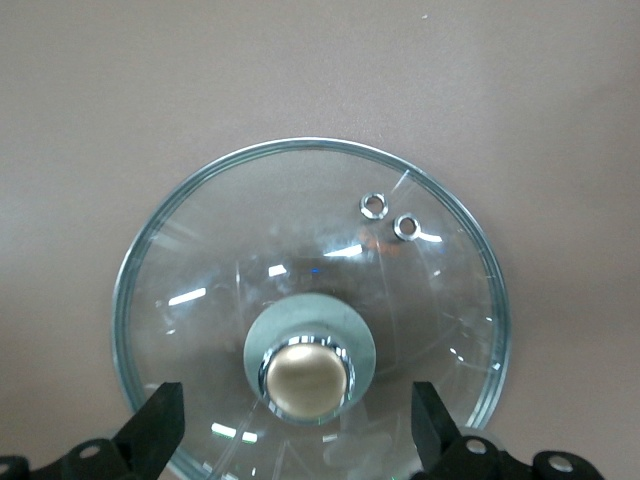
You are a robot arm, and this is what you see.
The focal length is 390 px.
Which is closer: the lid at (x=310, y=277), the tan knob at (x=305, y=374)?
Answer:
The tan knob.
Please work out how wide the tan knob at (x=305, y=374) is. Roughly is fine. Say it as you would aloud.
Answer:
Four centimetres.
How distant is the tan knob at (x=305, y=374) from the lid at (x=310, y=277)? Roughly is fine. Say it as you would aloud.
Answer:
Seven centimetres.
